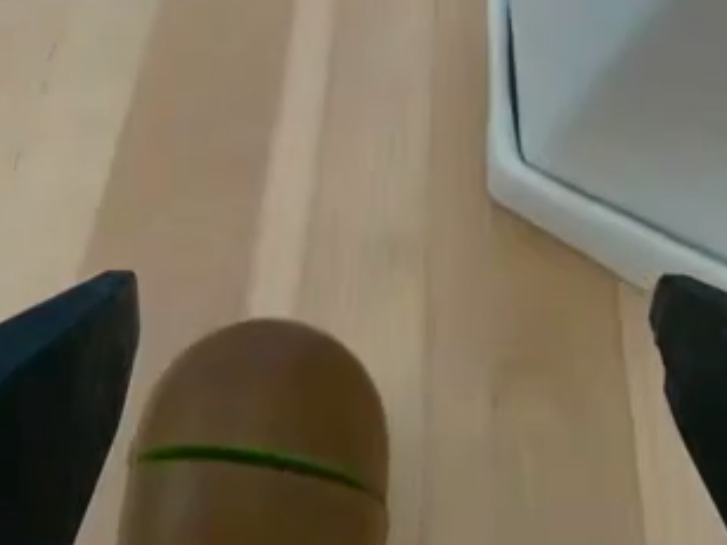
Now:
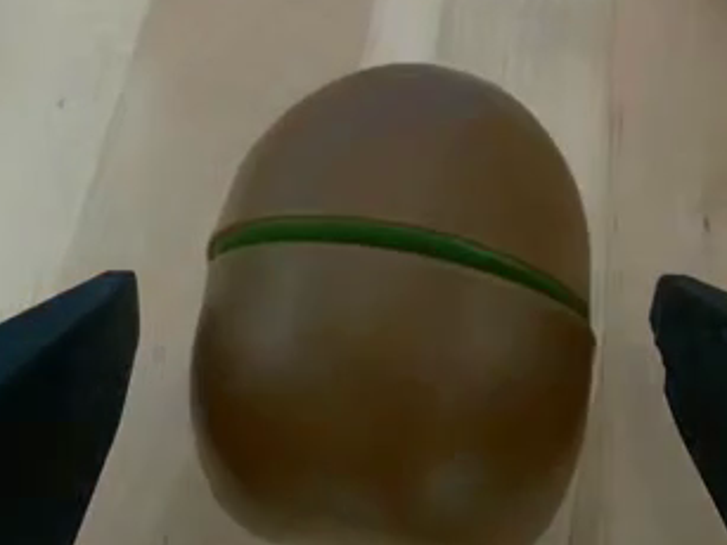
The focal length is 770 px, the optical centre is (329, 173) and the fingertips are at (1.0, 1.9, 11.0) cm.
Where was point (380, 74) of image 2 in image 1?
[244, 329]
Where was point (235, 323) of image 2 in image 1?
[148, 512]
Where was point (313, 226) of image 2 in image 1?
[197, 448]
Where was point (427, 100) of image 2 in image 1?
[276, 350]
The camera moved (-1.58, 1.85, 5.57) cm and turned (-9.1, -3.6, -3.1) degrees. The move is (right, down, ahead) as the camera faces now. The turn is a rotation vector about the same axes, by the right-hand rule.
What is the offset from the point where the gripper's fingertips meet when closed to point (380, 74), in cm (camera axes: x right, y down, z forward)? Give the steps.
Same point in image 1: (244, 329)
Lens distortion: small
Without the rotation = (244, 329) rotated by (9.1, 3.6, 3.1) degrees = (289, 201)
Shift in y = 201 - 74 = 127 px
Pixels from centre = 201 - 173 = 28 px
Depth = (focal length * move down - pixels from centre * move ahead) / shift = (770 * 1.85 - 28 * 5.57) / 127 = (1424.5 - 155.96) / 127 = 1268.54 / 127 = 10.0 cm
Right of the camera = (x - centre x) * depth / focal length = (380 - 329) * 10.0 / 770 = 0.7 cm
Down from the camera = (y - centre y) * depth / focal length = (74 - 173) * 10.0 / 770 = -1.3 cm
Offset = (right, down, depth) - fingertips = (0.7, -1.3, 10.0) - (1.0, 1.9, 11.0) = (-0.3, -3.2, -1.0) cm
Between the fingers? no
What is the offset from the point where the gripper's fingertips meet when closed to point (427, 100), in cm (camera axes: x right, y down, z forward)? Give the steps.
Same point in image 1: (276, 350)
Lens distortion: small
Without the rotation = (276, 350) rotated by (9.1, 3.6, 3.1) degrees = (319, 223)
Shift in y = 223 - 100 = 123 px
Pixels from centre = 223 - 173 = 50 px
Depth = (focal length * move down - pixels from centre * move ahead) / shift = (770 * 1.85 - 50 * 5.57) / 123 = (1424.5 - 278.5) / 123 = 1146 / 123 = 9.3 cm
Right of the camera = (x - centre x) * depth / focal length = (427 - 329) * 9.3 / 770 = 1.2 cm
Down from the camera = (y - centre y) * depth / focal length = (100 - 173) * 9.3 / 770 = -0.9 cm
Offset = (right, down, depth) - fingertips = (1.2, -0.9, 9.3) - (1.0, 1.9, 11.0) = (0.2, -2.8, -1.7) cm
Between the fingers? no
